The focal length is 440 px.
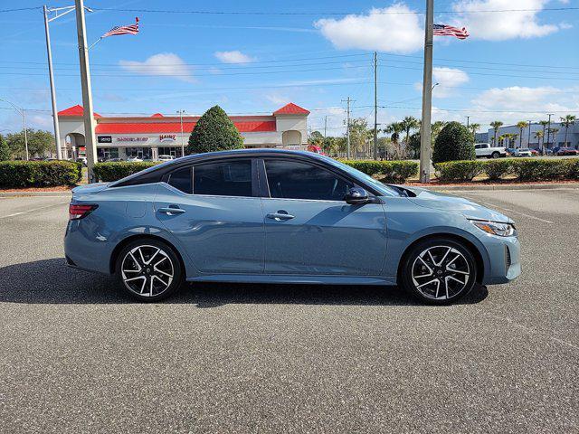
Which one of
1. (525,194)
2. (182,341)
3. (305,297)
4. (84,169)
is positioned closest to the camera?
(182,341)

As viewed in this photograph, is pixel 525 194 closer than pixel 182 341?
No

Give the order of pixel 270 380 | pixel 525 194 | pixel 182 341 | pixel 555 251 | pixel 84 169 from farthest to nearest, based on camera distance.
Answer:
pixel 84 169 > pixel 525 194 > pixel 555 251 > pixel 182 341 > pixel 270 380

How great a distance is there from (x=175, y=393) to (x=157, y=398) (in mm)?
110

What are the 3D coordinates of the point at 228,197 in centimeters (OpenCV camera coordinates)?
(-62, -20, 441)

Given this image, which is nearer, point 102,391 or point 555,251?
point 102,391

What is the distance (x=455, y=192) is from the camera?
16016mm

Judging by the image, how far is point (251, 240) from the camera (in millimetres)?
4285

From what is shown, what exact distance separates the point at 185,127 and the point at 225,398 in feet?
178

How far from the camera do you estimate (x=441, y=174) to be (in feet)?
60.9

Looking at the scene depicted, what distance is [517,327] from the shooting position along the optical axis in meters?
3.79

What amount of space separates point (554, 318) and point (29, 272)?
19.6ft

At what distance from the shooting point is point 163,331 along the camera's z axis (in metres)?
3.79

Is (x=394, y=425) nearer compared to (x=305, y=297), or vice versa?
(x=394, y=425)

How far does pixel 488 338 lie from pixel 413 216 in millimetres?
1249

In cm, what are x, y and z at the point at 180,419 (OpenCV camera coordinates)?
(-64, 118, 256)

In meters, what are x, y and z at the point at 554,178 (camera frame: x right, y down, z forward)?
(10.57, -1.54, 17.48)

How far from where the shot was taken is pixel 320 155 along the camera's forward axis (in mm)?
4672

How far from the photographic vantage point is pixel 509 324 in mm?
3865

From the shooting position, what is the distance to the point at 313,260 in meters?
4.28

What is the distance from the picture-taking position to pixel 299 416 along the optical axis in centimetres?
257

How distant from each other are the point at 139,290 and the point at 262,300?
49.3 inches

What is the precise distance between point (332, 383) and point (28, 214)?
10683mm
